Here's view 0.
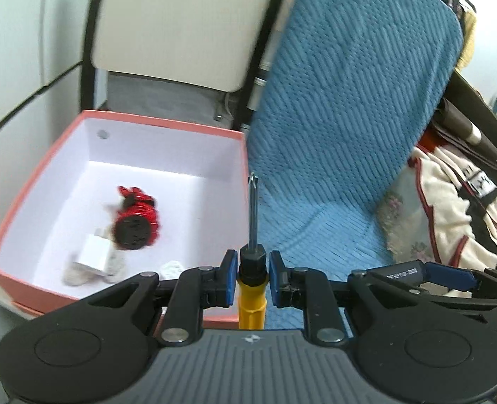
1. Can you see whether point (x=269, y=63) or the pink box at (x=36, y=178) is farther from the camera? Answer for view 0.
point (x=269, y=63)
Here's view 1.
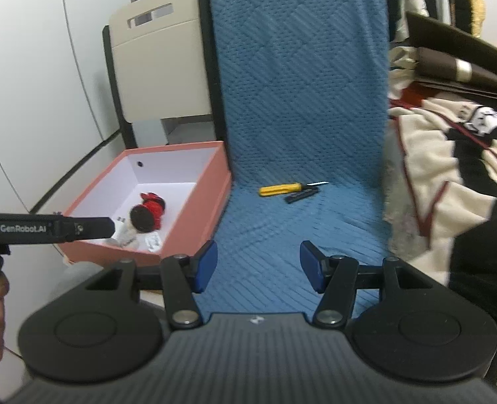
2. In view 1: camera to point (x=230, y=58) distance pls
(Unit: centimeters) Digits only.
44.3
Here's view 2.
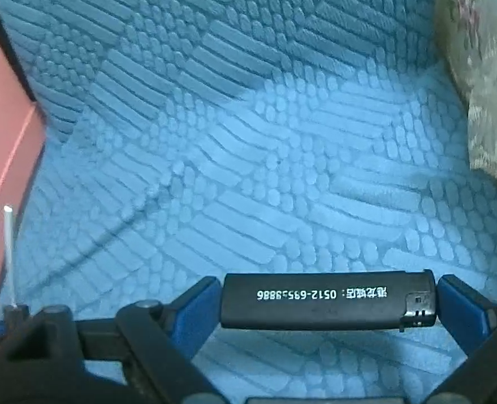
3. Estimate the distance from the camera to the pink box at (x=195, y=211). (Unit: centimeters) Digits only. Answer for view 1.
41.9
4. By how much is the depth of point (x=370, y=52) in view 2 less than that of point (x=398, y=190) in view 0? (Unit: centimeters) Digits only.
24.8
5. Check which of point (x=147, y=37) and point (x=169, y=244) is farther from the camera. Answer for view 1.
point (x=147, y=37)
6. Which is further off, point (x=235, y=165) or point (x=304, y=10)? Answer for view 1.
point (x=235, y=165)
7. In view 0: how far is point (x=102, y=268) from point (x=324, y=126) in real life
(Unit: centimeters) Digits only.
43.4
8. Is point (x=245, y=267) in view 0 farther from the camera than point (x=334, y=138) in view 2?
no
